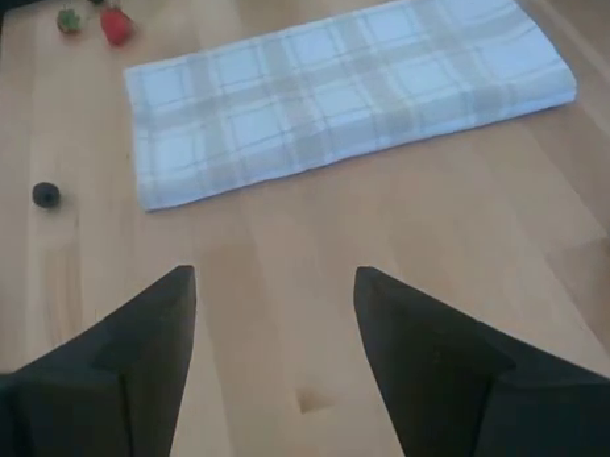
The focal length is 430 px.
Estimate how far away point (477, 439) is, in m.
0.061
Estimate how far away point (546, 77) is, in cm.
33.4
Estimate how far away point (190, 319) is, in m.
0.094
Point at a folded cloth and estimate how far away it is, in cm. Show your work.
Position in the image: (349, 90)
Endpoints: (134, 141), (544, 34)
Size in the image = √((544 - 134)² + (141 - 34)²) = 424 px
True size ≈ 35.9 cm
Distance from the camera = focal length · true size / size in the image = 430 · 35.9 / 424 = 36.4 cm
